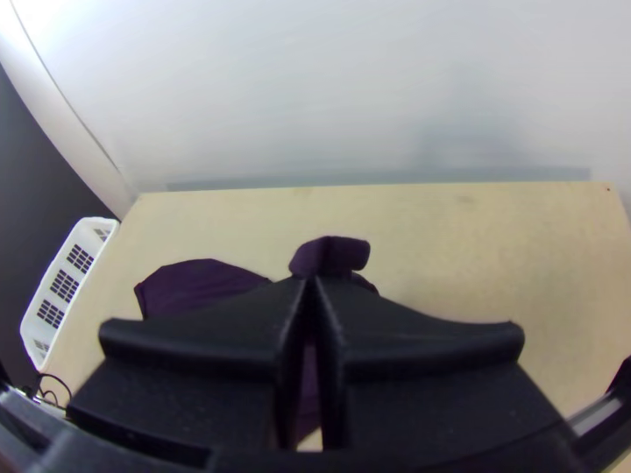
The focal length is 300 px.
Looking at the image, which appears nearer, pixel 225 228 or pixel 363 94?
pixel 363 94

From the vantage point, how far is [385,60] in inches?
17.49

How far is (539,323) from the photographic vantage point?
294 mm

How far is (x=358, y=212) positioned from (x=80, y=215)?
5.500 ft

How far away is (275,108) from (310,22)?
0.217m

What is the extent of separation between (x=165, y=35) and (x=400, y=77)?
51.7 cm

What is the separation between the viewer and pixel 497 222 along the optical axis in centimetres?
40.0

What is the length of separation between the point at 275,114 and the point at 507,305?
0.572 metres

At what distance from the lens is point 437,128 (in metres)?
0.521

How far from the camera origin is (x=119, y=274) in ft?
2.084

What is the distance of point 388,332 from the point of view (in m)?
0.049

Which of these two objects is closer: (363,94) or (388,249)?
(388,249)

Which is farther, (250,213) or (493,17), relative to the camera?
(250,213)

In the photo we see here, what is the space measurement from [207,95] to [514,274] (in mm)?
706

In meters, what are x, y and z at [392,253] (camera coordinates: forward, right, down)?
(0.440, 0.114, 0.027)

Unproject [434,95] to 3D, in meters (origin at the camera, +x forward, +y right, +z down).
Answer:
(0.467, 0.215, -0.247)

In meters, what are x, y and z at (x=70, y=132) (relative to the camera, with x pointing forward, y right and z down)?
(0.962, -1.113, -0.428)

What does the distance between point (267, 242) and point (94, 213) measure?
1.540 m

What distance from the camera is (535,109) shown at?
1.337ft

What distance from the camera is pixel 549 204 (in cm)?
37.6

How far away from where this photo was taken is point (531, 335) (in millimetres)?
290

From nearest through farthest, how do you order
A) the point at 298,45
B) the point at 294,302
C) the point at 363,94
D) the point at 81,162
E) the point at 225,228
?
1. the point at 294,302
2. the point at 298,45
3. the point at 363,94
4. the point at 225,228
5. the point at 81,162

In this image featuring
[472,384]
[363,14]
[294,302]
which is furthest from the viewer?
[363,14]
